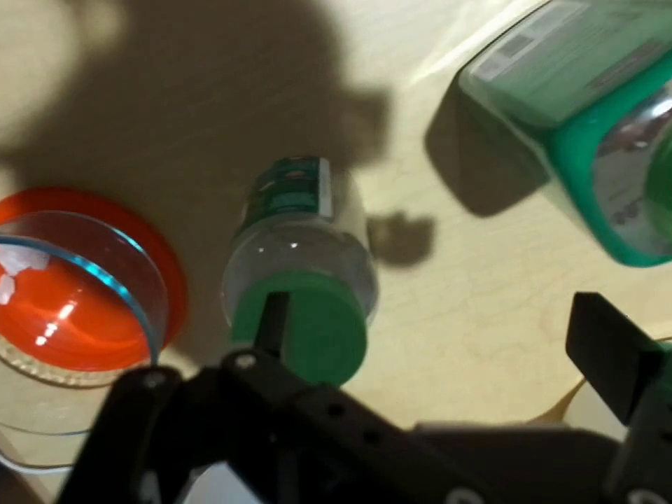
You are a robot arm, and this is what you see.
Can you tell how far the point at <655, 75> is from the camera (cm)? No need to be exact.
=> 17 centimetres
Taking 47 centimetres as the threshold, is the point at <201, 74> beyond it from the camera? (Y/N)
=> N
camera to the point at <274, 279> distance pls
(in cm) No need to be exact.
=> 21 centimetres
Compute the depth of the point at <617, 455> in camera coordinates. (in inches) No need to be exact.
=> 3 inches
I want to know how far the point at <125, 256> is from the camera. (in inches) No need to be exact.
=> 13 inches
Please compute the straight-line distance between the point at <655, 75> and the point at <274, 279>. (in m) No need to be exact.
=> 0.15 metres
